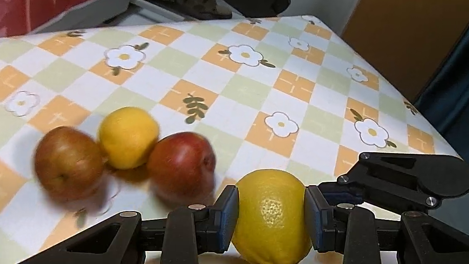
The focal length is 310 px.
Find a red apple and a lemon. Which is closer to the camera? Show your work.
Red apple: at (182, 160), depth: about 24.4 cm
Lemon: at (270, 237), depth: about 15.1 cm
Depths: 15.1 < 24.4
Closer: lemon
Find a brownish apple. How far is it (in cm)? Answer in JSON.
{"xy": [68, 162], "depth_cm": 20.7}
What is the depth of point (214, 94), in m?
0.39
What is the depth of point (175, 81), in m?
0.38
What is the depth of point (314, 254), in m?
0.28
